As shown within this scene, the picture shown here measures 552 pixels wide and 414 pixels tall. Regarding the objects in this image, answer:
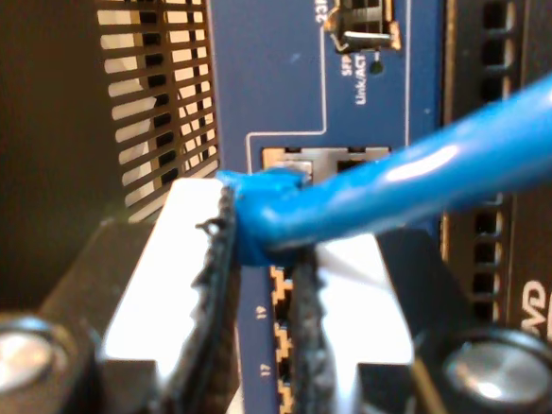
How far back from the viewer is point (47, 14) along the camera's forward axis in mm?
289

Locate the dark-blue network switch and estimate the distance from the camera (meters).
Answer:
(284, 84), 0.107 meters

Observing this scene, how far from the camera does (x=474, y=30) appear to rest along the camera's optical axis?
0.086 metres

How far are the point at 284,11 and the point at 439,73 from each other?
0.030 metres

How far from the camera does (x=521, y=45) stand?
86 millimetres

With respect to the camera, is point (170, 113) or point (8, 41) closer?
point (8, 41)

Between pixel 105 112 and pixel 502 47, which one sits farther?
pixel 105 112

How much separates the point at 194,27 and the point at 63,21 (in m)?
0.181

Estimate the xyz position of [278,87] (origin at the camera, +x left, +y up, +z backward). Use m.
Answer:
(0.000, 0.022, -0.108)

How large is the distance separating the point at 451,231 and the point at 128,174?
0.296m

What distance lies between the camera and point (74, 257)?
0.316 m

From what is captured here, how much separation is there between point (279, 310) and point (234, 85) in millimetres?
48

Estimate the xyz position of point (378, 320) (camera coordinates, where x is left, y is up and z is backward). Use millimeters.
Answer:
(-13, -14, -71)

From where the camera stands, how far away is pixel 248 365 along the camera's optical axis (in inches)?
5.15

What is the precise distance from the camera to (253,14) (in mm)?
105

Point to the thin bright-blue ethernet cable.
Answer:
(418, 178)

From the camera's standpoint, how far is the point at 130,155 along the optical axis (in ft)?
1.213

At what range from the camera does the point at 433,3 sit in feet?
0.316

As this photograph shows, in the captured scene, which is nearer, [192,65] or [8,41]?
[8,41]
